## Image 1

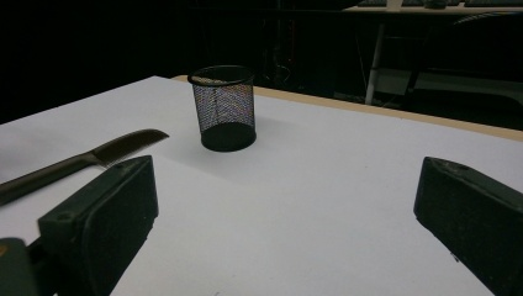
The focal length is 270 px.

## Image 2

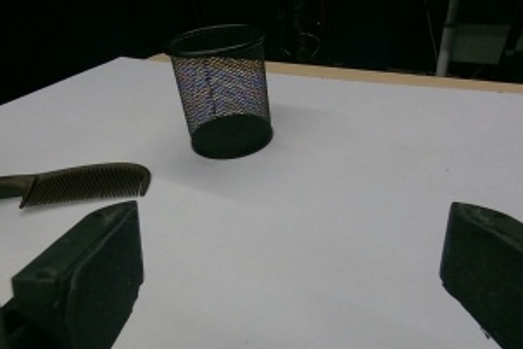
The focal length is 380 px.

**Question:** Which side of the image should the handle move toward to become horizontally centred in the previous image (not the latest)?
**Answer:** right

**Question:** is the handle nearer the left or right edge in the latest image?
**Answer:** left

